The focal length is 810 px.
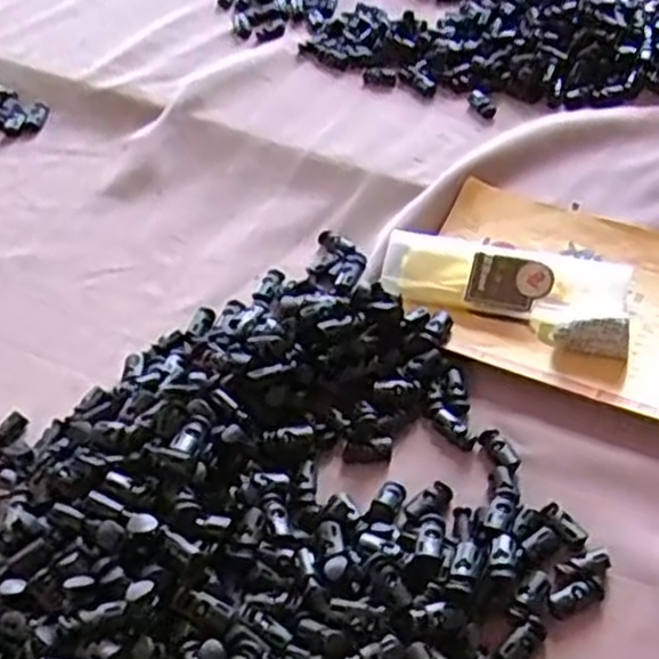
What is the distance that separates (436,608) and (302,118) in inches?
17.17

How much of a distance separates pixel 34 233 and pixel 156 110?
0.151 metres

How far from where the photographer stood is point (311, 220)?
1.975 feet

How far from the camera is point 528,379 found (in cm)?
46.6

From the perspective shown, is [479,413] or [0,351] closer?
[479,413]

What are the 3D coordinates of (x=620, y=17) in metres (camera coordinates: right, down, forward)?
(0.252, -0.267, 0.694)

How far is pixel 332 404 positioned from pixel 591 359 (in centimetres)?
15.4

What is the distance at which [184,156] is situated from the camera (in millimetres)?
662

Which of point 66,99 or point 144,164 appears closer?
point 144,164

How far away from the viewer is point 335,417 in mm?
460

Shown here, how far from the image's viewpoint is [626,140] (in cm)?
61.3

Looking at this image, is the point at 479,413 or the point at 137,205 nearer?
the point at 479,413

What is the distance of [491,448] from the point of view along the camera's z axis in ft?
1.448

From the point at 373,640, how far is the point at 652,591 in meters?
0.143

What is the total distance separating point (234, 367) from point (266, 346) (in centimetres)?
2.1

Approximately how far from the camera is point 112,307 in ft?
1.851

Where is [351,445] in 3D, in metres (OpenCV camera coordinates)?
(0.014, 0.065, 0.453)

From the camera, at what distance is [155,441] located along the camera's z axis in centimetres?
41.7

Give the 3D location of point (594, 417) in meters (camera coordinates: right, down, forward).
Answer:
(0.151, 0.050, 0.444)

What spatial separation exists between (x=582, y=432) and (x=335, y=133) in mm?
327

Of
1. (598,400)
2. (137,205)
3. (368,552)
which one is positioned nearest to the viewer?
(368,552)

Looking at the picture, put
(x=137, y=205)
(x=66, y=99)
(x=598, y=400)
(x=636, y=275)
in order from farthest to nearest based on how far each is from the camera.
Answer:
(x=66, y=99)
(x=137, y=205)
(x=636, y=275)
(x=598, y=400)

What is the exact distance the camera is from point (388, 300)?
489 mm
